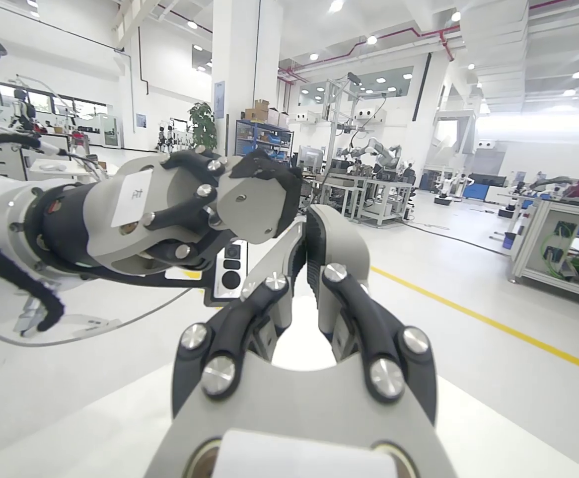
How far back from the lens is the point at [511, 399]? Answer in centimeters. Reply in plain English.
The z-distance from the camera to the point at [511, 399] is 111.2 centimeters.
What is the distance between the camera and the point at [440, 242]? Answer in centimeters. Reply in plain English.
The point at [440, 242] lies at roughly 330.0 centimeters from the camera.
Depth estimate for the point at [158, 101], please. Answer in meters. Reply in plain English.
The point at [158, 101] appears at a camera distance of 5.817 meters.
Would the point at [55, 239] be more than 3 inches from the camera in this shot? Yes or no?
yes
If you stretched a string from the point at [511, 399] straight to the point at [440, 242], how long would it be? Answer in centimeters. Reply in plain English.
The point at [511, 399] and the point at [440, 242] sit about 263.0 centimeters from each other.
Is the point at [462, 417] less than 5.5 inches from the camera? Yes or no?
no
